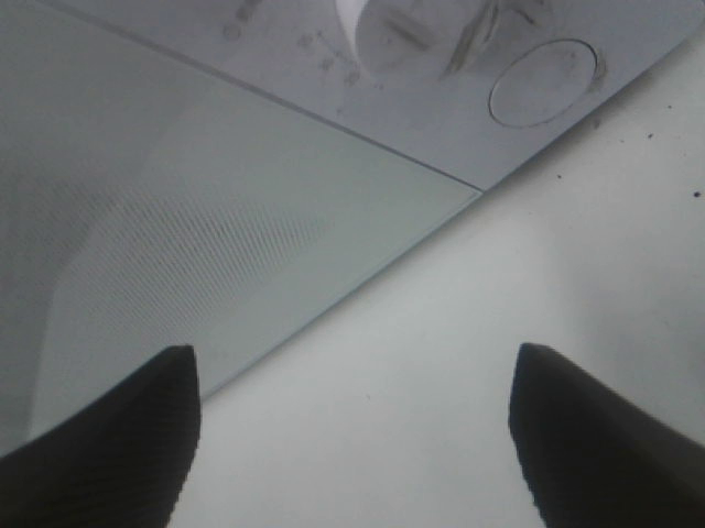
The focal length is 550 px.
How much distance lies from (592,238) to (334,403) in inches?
5.96

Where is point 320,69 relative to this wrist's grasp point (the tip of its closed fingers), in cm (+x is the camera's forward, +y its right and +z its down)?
(3.6, -0.9, -8.0)

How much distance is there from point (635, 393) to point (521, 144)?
0.09 m

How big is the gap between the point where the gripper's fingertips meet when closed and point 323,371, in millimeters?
181

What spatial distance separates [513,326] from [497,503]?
6.5 cm

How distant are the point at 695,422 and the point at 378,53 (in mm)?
142

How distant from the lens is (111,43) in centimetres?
13.8

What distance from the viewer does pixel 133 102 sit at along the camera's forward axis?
0.505ft

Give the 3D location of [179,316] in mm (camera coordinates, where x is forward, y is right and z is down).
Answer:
(256, -80, 34)

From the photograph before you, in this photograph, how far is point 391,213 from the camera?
224 mm

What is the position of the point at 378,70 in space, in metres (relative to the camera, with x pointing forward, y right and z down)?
(0.140, 0.007, -0.044)

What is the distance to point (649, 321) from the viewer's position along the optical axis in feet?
0.60

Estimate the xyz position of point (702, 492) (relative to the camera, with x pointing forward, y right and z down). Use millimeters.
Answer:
(66, 42, 30)

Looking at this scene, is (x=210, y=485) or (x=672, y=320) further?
(x=210, y=485)

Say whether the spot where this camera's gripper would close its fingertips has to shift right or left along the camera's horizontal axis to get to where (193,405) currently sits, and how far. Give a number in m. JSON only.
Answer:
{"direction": "left", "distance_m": 0.034}

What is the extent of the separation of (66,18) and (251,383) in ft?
0.83

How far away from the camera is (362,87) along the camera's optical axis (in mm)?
165

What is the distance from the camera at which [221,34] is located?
0.14 m

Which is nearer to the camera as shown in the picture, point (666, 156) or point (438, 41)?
point (438, 41)

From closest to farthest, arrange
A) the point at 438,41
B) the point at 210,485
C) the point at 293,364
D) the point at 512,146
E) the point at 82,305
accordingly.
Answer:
1. the point at 438,41
2. the point at 512,146
3. the point at 82,305
4. the point at 293,364
5. the point at 210,485

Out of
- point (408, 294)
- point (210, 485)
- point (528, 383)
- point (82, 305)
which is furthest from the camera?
point (210, 485)

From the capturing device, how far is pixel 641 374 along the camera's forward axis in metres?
0.18

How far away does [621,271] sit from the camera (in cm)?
19.3

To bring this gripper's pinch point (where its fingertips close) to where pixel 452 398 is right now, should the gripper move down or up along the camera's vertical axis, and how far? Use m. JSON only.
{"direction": "down", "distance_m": 0.034}

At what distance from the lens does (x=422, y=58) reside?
13.9 cm

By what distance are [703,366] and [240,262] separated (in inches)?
6.60

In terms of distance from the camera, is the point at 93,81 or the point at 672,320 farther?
the point at 672,320
